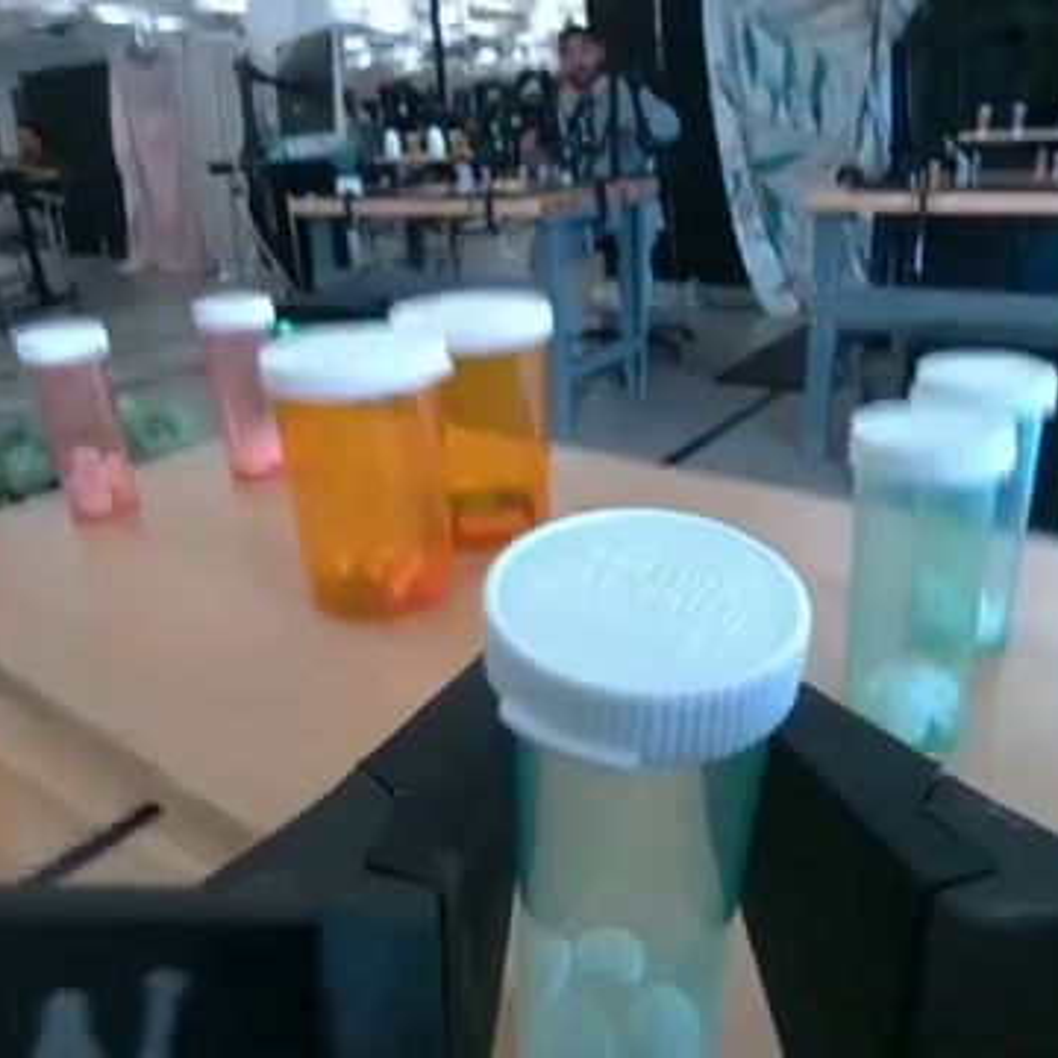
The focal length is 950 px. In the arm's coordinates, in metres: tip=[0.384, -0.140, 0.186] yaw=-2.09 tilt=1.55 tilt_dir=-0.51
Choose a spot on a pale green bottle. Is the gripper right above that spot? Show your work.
Pale green bottle: pixel (645, 771)
Spot straight below the gripper: (652, 1004)
Error right in the picture ≈ -0.001 m
Error up in the picture ≈ -0.027 m, after correcting for the viewing angle (in raw pixels, the point is above the landing spot)
Picture right, in the arm's axes = (cos(yaw), sin(yaw)) = (cos(-2.09), sin(-2.09)) = (-0.496, -0.868)
Picture up, in the arm's axes = (-sin(yaw), cos(yaw)) = (0.868, -0.496)
Move = error right · picture right + error up · picture up = -0.001 · (-0.496, -0.868) + (-0.027) · (0.868, -0.496) = (-0.023, 0.014) m
Goal = tip + move = (0.384, -0.140) + (-0.023, 0.014) = (0.361, -0.126) m
Length of the move = √((-0.023)² + 0.014²) = 0.027 m
Lined up (within 0.02 m)? 0.027 ≥ 0.02, so no
